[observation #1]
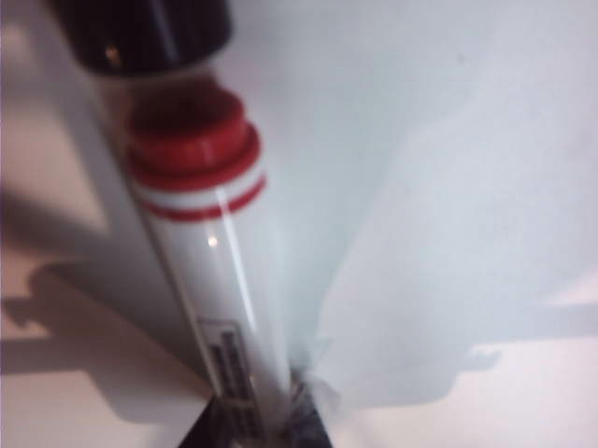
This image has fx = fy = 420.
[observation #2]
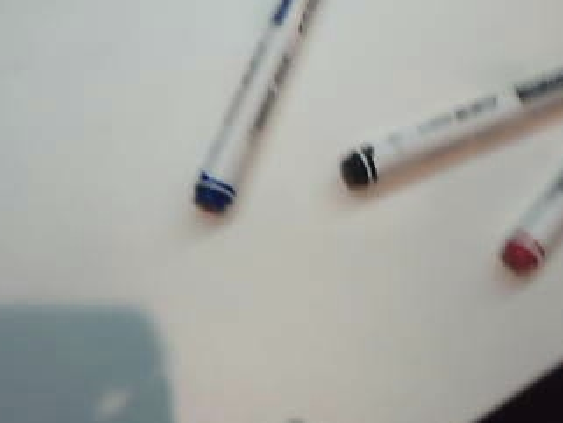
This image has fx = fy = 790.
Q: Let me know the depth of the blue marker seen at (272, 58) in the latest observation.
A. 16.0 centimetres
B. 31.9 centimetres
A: B
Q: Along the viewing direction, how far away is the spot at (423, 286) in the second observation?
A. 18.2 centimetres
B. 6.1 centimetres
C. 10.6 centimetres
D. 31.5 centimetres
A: D
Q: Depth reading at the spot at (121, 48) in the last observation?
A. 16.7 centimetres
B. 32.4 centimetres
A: B
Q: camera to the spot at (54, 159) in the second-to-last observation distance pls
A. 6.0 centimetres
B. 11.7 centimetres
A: A
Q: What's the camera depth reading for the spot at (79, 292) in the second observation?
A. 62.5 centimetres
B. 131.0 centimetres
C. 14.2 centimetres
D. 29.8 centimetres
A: D
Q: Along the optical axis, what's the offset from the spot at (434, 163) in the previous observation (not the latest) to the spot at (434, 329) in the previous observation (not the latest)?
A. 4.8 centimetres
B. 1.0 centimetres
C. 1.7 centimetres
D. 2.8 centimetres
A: D
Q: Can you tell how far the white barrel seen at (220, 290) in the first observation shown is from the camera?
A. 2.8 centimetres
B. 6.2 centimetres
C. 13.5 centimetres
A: B
